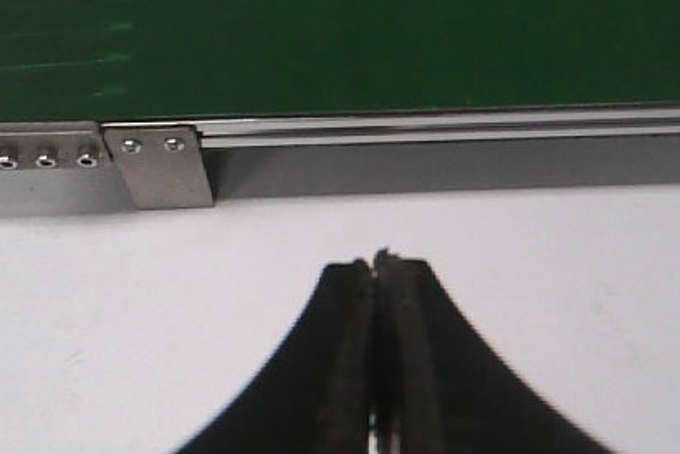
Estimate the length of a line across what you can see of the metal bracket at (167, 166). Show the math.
True size ≈ 3.3 cm
Edges: (118, 166), (204, 166)
Size in pixels = 204 − 118 = 86 px
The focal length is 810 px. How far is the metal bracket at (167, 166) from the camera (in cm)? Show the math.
Depth = focal length × true size ÷ size in pixels = 810 × 3.3 ÷ 86 = 31.1 cm
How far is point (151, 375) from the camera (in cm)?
32.9
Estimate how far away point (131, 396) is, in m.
0.324
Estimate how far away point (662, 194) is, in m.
0.384
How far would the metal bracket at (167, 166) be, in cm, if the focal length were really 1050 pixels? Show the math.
Depth = focal length × true size ÷ size in pixels = 1050 × 3.3 ÷ 86 = 40.3 cm
